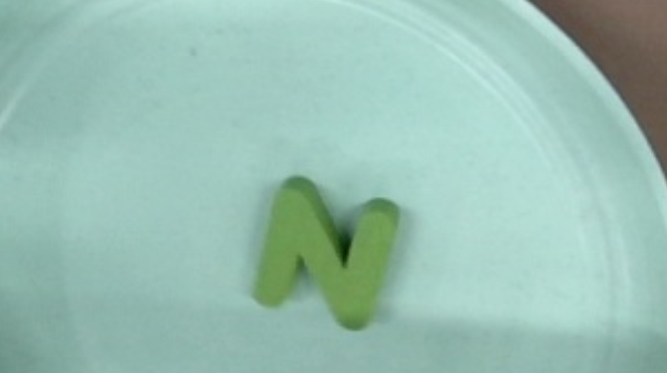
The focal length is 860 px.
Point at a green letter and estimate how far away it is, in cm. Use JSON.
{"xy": [303, 236], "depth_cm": 19.7}
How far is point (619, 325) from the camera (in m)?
0.20
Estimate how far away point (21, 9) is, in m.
0.19
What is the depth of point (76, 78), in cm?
20.3
